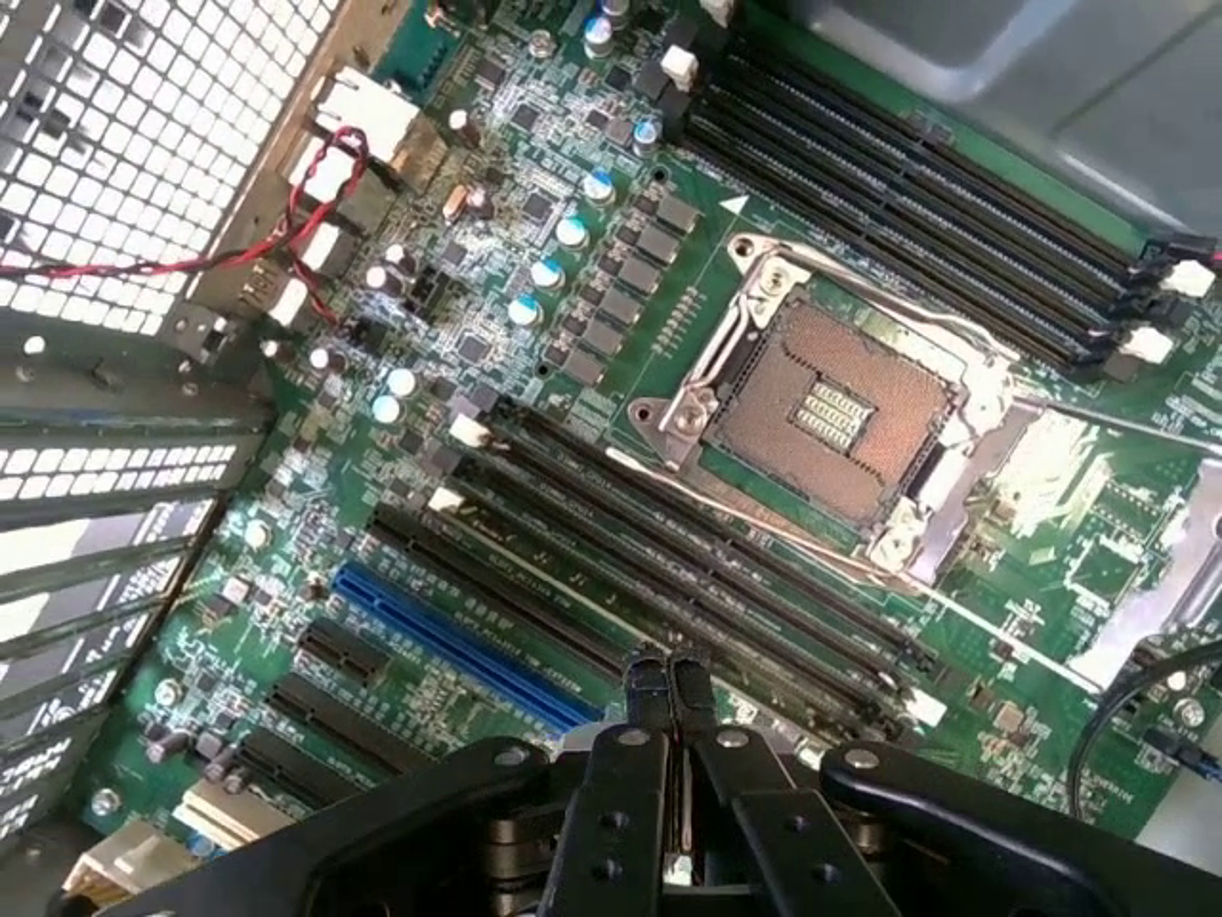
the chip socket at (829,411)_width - 6 cm
